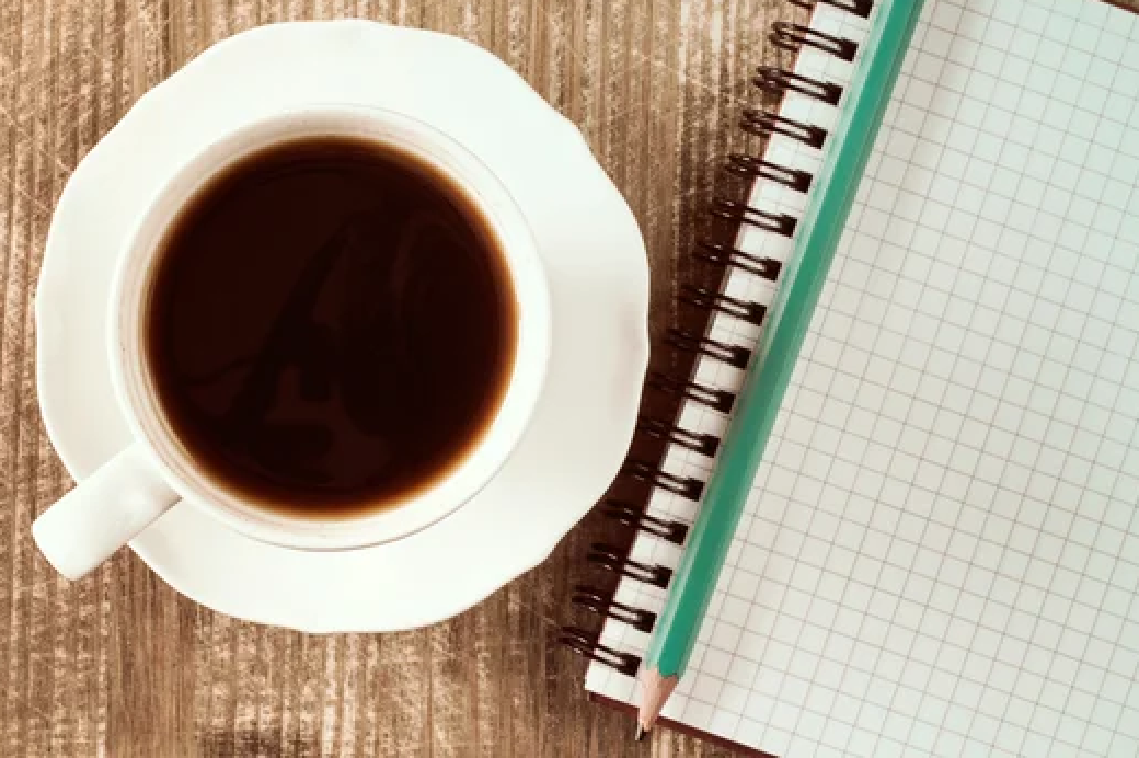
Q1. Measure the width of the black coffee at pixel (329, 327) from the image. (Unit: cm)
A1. Something like 6.7 centimeters.

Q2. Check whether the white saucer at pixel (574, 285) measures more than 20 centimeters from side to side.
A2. No.

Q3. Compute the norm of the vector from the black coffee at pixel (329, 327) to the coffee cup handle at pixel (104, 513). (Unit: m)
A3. About 0.058 meters.

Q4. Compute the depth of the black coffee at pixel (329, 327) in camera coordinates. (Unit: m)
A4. Approximately 0.382 meters.

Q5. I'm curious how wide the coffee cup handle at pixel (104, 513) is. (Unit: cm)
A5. Around 1.2 centimeters across.

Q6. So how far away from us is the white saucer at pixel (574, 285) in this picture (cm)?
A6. Around 38.2 centimeters.

